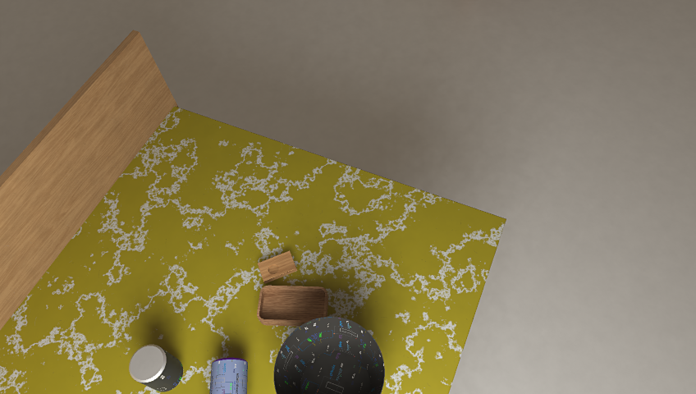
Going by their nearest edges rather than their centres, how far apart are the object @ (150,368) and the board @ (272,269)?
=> 24 centimeters
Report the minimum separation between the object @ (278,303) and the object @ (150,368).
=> 19 centimeters
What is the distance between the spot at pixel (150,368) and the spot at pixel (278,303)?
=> 30 centimeters
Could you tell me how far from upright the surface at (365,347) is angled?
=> 12°
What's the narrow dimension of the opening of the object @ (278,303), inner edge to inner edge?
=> 7 centimeters
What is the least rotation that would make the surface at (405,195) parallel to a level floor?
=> 0°
